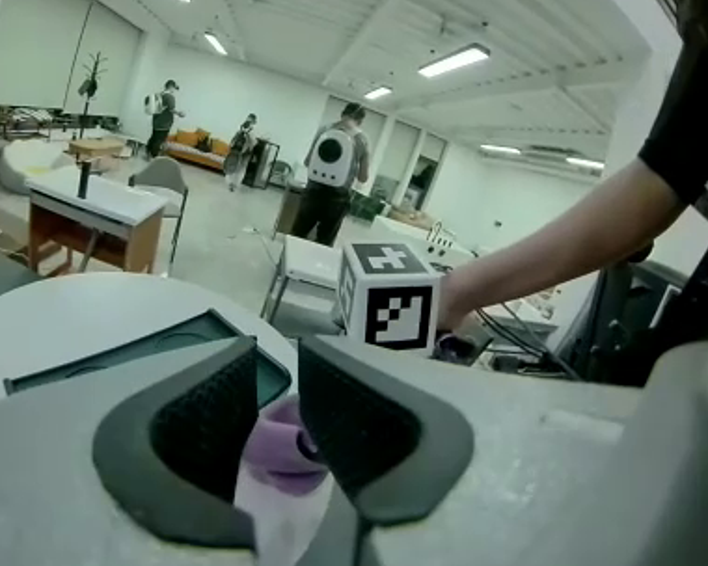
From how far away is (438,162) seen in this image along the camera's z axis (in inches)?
195.92

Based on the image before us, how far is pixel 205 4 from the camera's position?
2219 mm

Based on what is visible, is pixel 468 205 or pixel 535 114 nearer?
pixel 535 114

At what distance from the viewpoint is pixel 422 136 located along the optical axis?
4.652 meters

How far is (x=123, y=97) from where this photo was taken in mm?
3134

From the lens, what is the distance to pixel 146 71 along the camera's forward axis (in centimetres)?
292.7

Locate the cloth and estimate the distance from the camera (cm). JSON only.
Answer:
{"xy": [282, 442], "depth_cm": 23.8}

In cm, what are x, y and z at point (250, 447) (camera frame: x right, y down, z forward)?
(-8.4, 15.5, 24.2)

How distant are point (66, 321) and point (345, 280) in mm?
390

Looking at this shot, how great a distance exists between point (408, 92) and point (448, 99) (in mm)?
719

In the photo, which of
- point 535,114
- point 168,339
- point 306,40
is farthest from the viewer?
point 535,114

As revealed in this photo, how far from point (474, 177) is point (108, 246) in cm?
573.8

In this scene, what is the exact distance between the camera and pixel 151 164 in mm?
1789

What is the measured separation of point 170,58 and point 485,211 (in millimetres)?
6652

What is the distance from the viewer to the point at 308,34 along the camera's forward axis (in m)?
2.955

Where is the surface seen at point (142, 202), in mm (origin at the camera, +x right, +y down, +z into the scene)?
(-986, -337, 1041)

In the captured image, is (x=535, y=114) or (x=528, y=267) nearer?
(x=528, y=267)

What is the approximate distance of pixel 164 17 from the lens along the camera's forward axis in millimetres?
2645
